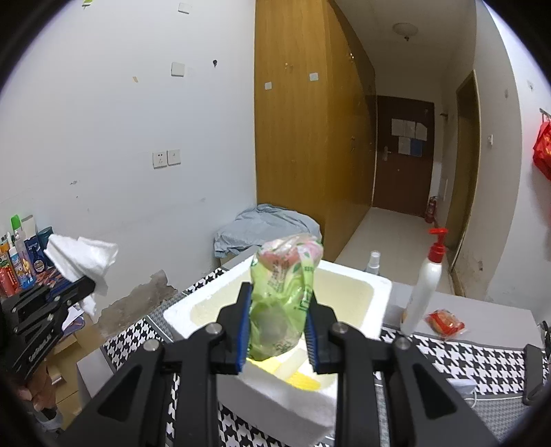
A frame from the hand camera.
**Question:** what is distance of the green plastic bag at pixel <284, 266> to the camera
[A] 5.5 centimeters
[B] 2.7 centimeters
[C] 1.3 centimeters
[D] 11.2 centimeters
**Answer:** D

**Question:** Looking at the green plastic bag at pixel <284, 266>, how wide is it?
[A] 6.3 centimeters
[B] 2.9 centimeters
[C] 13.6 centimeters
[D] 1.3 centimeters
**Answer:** B

